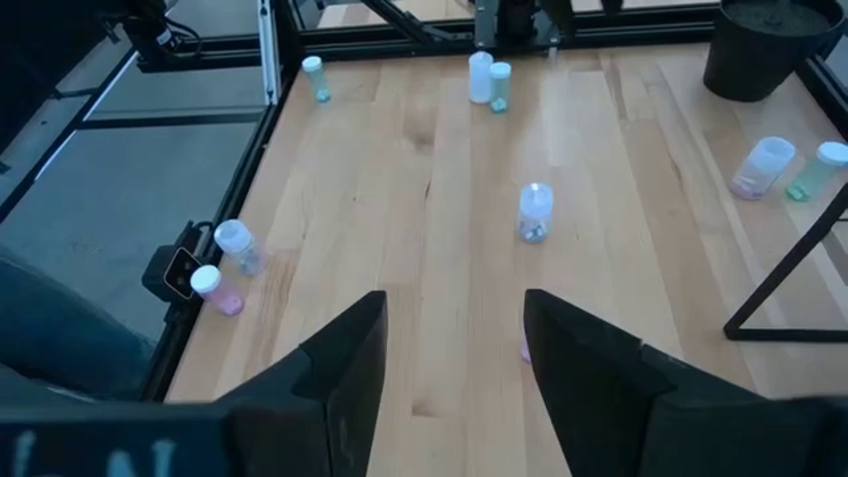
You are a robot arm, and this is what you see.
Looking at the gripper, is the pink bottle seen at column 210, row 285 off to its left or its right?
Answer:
Pretty sure it's left.
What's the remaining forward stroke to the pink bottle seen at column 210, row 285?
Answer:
0.261 meters ahead.
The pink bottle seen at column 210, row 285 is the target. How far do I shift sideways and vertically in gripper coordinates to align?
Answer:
Shift 0.213 meters left and 0.129 meters down.
